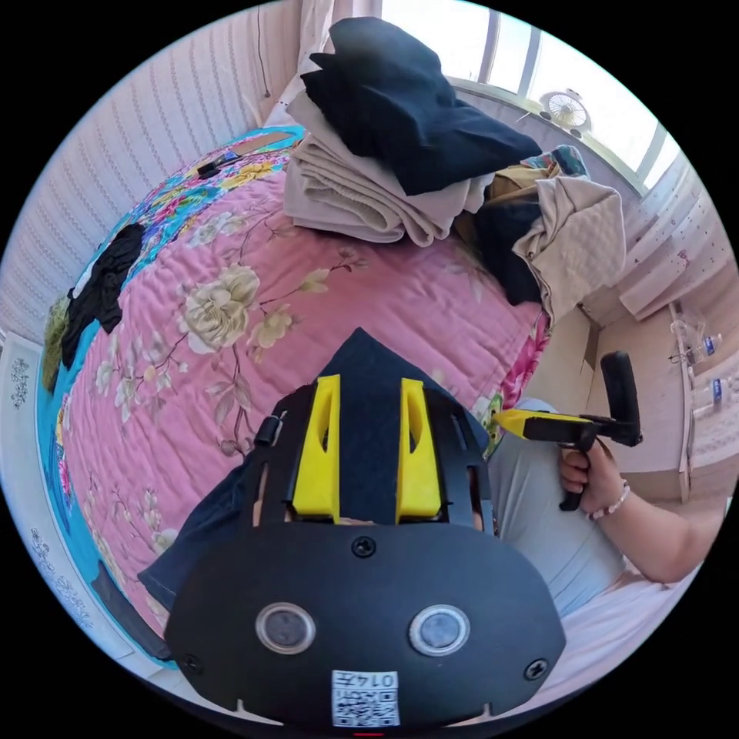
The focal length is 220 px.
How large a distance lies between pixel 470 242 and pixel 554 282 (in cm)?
18.3

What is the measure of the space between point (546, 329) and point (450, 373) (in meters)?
0.29

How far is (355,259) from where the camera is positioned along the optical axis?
1.080ft

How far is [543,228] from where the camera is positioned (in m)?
0.26

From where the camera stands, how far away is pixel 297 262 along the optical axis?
1.098ft

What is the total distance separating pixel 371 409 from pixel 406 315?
5.82 inches

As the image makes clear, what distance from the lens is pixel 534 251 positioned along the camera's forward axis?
280mm

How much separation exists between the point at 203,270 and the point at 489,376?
22.33 inches

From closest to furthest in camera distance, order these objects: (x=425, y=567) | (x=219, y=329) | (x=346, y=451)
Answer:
(x=425, y=567) → (x=346, y=451) → (x=219, y=329)

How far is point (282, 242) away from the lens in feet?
1.15

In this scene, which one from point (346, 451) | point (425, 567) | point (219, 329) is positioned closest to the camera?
point (425, 567)

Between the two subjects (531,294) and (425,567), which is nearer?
(425,567)

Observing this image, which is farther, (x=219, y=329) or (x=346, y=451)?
(x=219, y=329)

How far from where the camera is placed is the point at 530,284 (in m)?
0.32

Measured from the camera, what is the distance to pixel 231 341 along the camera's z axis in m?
0.30

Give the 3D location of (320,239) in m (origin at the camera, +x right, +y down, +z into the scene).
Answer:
(-0.099, -0.257, 0.353)

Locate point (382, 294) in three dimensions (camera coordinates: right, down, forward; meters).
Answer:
(0.013, -0.124, 0.313)

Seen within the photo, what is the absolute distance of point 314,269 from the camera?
0.33 meters

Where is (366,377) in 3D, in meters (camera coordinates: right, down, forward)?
(-0.008, 0.001, 0.258)

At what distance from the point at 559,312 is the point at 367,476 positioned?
485 millimetres

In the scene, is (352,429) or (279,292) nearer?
(352,429)

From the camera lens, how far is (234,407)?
26.4cm

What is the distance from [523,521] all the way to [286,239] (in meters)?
0.64
